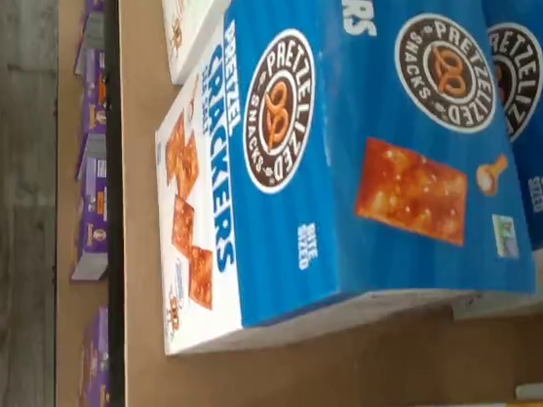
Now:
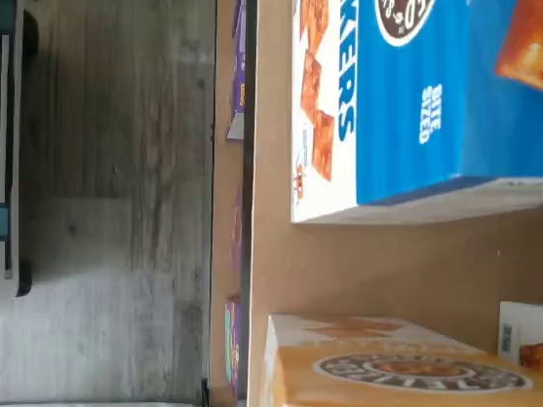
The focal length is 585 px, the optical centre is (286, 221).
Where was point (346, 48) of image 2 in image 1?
[220, 193]
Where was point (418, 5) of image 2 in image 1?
[286, 163]
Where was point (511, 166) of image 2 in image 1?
[375, 282]
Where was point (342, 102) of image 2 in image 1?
[220, 238]
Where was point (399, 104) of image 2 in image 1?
[277, 239]
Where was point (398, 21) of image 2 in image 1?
[268, 174]
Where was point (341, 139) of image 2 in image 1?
[221, 271]
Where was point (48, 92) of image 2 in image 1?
out of view
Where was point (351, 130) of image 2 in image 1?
[231, 262]
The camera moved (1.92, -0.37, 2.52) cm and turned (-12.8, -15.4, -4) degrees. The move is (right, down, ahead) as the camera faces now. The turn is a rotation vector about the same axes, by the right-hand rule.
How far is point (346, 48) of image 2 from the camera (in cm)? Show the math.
In image 1: (220, 193)
Lens distortion: small
With the camera's turn undone = (220, 193) rotated by (12.8, 15.4, 4) degrees = (386, 58)
Shift in x = 386 − 346 = 40 px
Pixels from centre = 386 − 286 = 100 px
Depth = (focal length × move right − pixels from centre × move ahead) ÷ shift = (585 × 1.92 − 100 × 2.52) ÷ 40 = (1123.2 − 252) ÷ 40 = 871.2 ÷ 40 = 21.8 cm
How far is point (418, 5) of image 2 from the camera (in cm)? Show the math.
In image 1: (286, 163)
Lens distortion: small
With the camera's turn undone = (286, 163) rotated by (12.8, 15.4, 4) degrees = (461, 26)
Shift in x = 461 − 418 = 43 px
Pixels from centre = 461 − 286 = 175 px
Depth = (focal length × move right − pixels from centre × move ahead) ÷ shift = (585 × 1.92 − 175 × 2.52) ÷ 43 = (1123.2 − 441) ÷ 43 = 682.2 ÷ 43 = 15.9 cm
